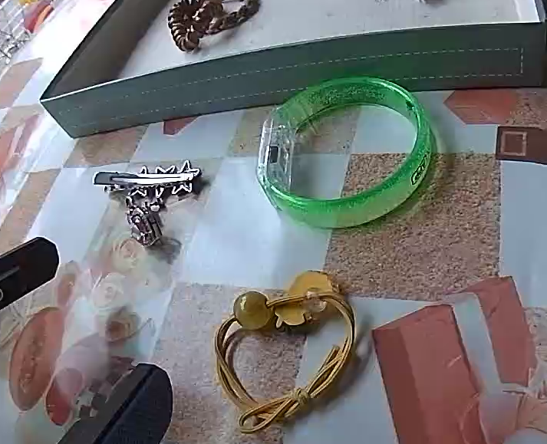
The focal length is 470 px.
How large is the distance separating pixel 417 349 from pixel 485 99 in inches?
4.66

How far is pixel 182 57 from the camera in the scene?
297mm

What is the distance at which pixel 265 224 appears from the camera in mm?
196

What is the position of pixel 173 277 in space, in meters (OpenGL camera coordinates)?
(-0.043, -0.023, -0.199)

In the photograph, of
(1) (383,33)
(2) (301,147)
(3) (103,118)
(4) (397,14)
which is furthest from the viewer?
(3) (103,118)

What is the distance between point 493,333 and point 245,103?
0.543 feet

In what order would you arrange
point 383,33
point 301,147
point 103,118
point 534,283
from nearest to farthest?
point 534,283, point 383,33, point 301,147, point 103,118

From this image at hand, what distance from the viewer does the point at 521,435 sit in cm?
11.5

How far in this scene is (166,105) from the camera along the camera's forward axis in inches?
9.94

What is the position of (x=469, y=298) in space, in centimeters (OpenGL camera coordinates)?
(6.5, -2.6, -14.6)

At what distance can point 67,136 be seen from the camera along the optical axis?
30.4 cm

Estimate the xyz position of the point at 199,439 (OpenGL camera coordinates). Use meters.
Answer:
(-0.029, -0.076, -0.154)

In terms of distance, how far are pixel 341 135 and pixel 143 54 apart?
7.56 inches

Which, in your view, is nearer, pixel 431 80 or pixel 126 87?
pixel 431 80

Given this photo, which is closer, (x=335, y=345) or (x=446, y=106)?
(x=335, y=345)

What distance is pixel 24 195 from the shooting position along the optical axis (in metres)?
0.286

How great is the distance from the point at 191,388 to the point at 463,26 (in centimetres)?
17.8

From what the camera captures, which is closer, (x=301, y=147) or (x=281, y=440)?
(x=281, y=440)

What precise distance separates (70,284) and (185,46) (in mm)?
163

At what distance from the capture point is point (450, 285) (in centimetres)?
15.2

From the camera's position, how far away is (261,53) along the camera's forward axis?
0.682 ft

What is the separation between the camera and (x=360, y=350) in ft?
0.496

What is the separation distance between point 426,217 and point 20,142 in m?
0.306
